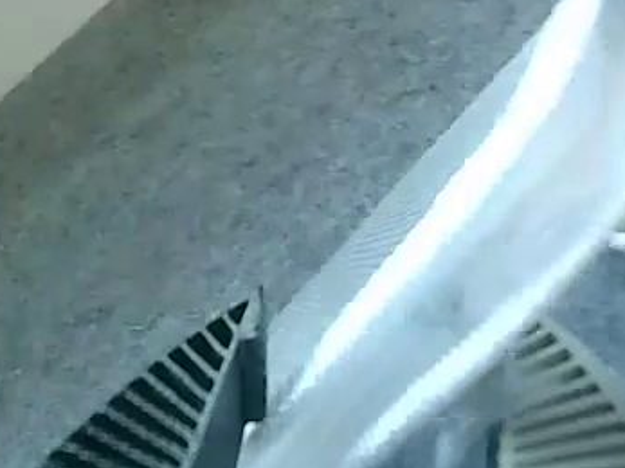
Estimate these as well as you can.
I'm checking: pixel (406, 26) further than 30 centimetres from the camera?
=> Yep
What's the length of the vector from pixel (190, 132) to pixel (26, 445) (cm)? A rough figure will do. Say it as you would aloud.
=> Sixteen centimetres
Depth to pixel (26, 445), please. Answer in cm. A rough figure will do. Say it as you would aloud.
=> Thirty-four centimetres
